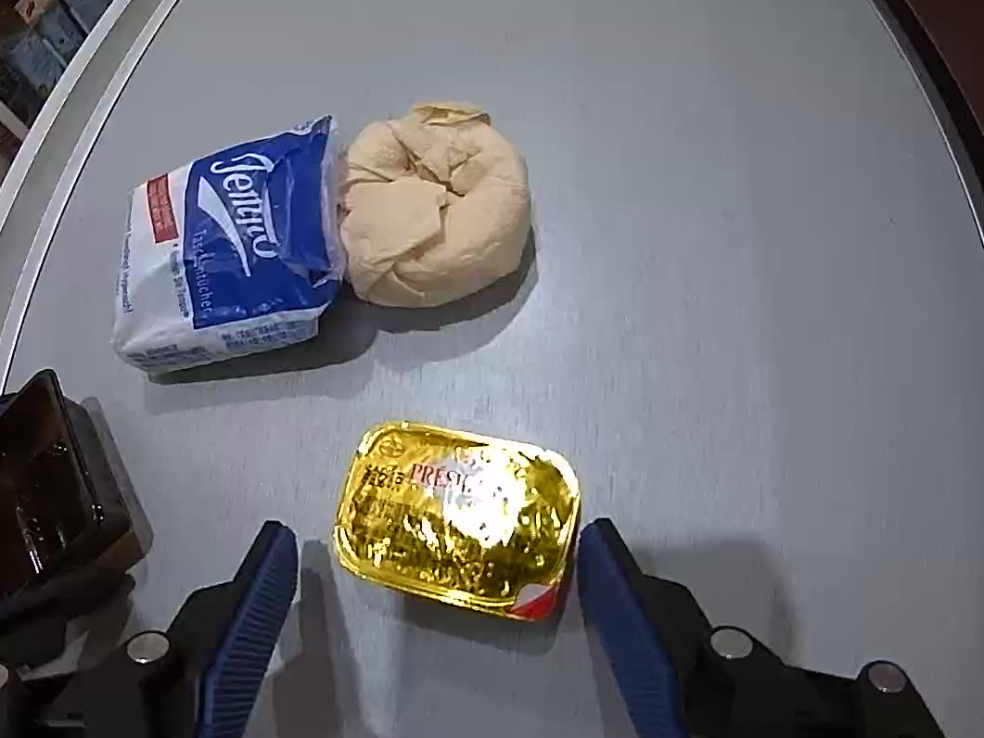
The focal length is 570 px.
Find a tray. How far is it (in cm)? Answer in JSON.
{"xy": [32, 488], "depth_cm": 13.3}
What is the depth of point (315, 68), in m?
0.18
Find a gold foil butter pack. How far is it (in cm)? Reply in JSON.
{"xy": [461, 515], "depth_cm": 10.8}
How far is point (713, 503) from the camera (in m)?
0.12
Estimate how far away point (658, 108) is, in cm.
15.5
